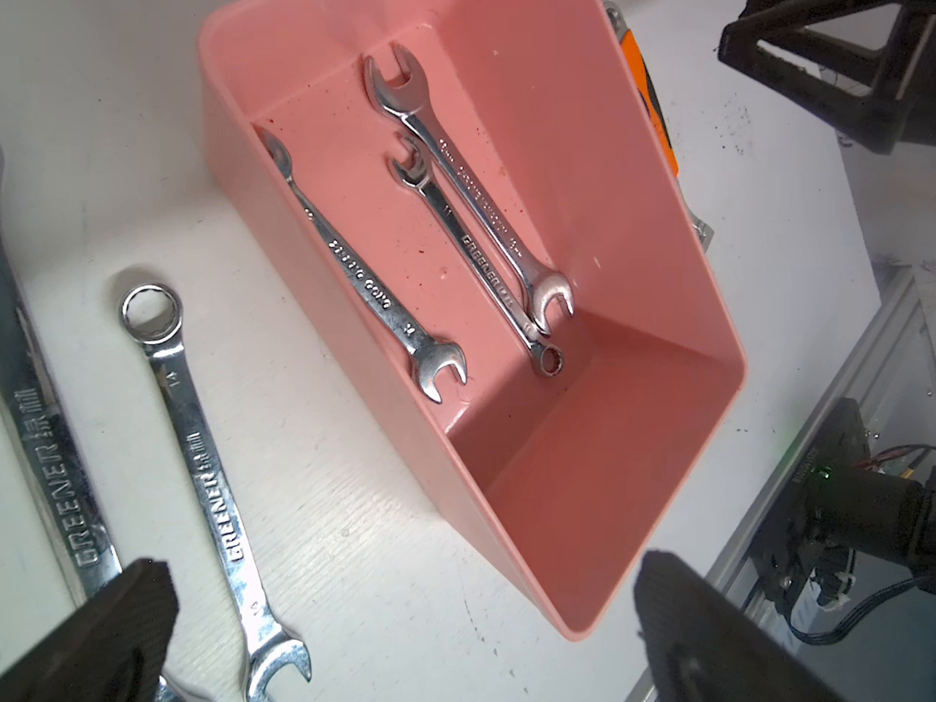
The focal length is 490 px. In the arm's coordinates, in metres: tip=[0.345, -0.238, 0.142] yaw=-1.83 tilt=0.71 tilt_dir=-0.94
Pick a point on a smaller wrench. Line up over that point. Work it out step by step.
Smaller wrench: at (545, 356)
Going straight down, the gripper lands at: (264, 443)
Offset right in the picture ≈ 0.161 m
Offset up in the picture ≈ 0.031 m
Picture right, in the arm's axes = (cos(yaw), sin(yaw)) = (cos(-1.83), sin(-1.83)) = (-0.256, -0.967)
Picture up, in the arm's axes = (-sin(yaw), cos(yaw)) = (0.967, -0.256)
Move = offset right × picture right + offset up × picture up = 0.161 × (-0.256, -0.967) + 0.031 × (0.967, -0.256) = (-0.011, -0.164) m
New position = tip + move = (0.345, -0.238) + (-0.011, -0.164) = (0.334, -0.402) m
Distance to move = √((-0.011)² + (-0.164)²) = 0.164 m
Lined up before moving (within 0.02 m)? 0.164 ≥ 0.02, so no
